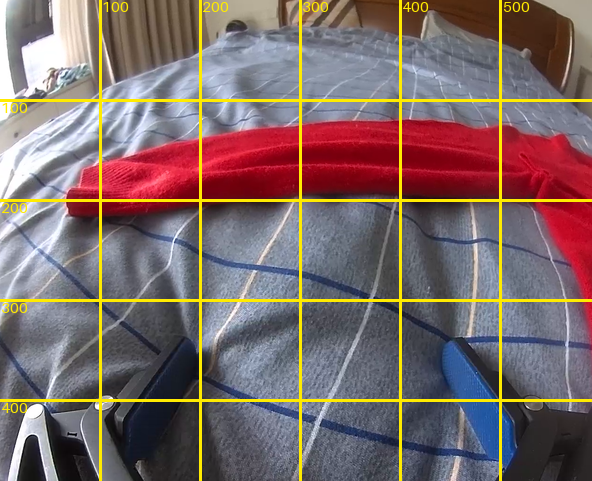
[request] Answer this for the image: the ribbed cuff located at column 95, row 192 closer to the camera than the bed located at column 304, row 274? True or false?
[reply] false
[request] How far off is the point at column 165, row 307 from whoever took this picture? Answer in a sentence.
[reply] The camera is 0.102 meters from the point at column 165, row 307.
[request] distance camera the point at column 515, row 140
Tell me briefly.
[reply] Roughly 0.236 meters.
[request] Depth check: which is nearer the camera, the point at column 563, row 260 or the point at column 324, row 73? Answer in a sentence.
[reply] I'd say the point at column 563, row 260.
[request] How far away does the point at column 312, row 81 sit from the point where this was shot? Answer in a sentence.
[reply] The camera is 0.363 meters from the point at column 312, row 81.
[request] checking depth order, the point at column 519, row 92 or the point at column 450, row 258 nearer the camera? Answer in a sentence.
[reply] The point at column 450, row 258 is in front.
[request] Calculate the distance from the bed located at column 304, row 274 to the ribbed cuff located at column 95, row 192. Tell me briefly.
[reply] Estimated: 0.145 meters.
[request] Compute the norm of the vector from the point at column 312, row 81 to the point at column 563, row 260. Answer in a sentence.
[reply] The distance is about 0.364 meters.
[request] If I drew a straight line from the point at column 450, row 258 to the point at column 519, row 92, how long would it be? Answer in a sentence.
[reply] The distance is about 0.918 meters.
